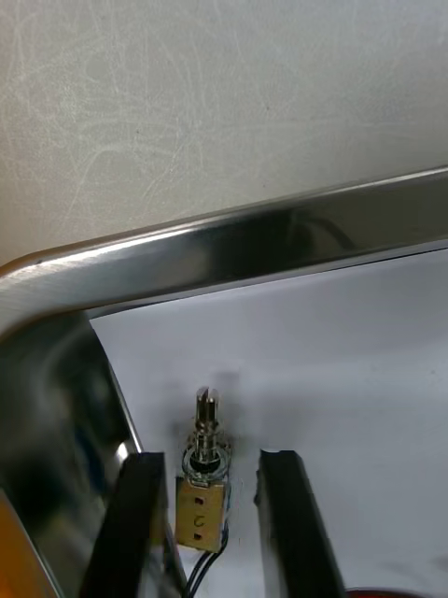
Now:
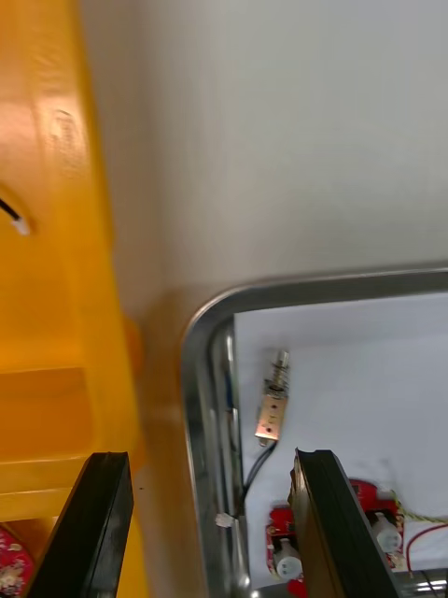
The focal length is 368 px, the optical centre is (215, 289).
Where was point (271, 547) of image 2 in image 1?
out of view
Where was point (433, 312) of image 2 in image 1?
out of view
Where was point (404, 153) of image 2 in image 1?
out of view
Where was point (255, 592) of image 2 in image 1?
out of view
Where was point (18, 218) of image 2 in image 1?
out of view
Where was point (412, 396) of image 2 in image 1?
out of view
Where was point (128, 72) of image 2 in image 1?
out of view
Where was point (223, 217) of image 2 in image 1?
[30, 122]
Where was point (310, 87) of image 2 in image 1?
out of view
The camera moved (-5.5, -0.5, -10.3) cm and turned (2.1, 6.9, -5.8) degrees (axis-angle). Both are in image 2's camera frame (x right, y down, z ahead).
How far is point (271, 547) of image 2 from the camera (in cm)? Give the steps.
In image 1: out of view, so can't triangulate
Depth by eye ≈ 23.3 cm
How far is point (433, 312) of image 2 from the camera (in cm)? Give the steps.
In image 1: out of view, so can't triangulate
Depth by eye ≈ 20.4 cm
